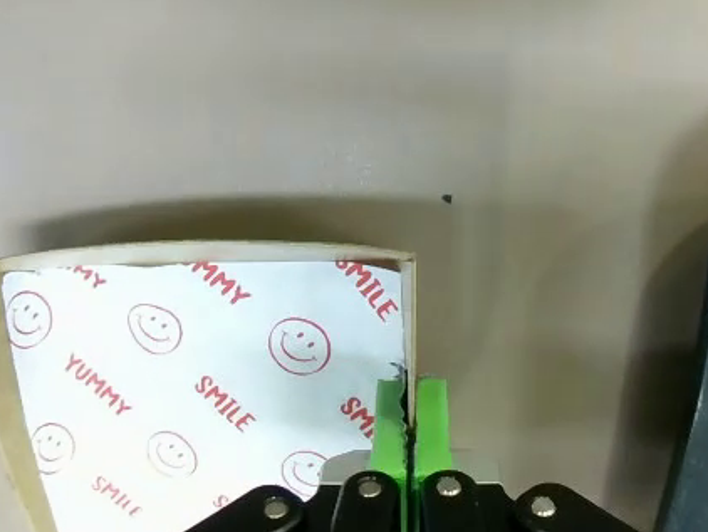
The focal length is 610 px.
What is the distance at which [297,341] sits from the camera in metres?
0.161

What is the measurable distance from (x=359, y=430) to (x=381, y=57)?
3.94 inches

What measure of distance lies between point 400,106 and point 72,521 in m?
0.181

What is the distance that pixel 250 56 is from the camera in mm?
151

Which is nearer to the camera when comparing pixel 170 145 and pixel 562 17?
pixel 562 17

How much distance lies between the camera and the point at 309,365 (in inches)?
6.39

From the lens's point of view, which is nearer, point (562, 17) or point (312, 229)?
point (562, 17)

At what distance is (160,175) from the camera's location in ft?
0.534

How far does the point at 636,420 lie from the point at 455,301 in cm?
6.7

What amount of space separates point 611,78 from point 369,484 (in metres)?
0.112

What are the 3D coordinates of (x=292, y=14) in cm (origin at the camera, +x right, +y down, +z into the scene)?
(-1.6, -6.4, 14.6)

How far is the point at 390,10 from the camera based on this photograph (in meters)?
0.142

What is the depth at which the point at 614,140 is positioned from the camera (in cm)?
14.2

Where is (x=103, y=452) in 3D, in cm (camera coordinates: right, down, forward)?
(-8.3, 6.1, 18.1)

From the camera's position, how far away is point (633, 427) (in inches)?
6.41

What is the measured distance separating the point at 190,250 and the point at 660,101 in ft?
0.419

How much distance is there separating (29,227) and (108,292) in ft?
0.128

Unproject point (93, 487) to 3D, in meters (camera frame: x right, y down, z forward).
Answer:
(-0.090, 0.076, 0.187)

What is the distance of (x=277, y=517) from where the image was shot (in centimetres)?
9.6

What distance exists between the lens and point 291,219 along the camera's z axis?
160 mm
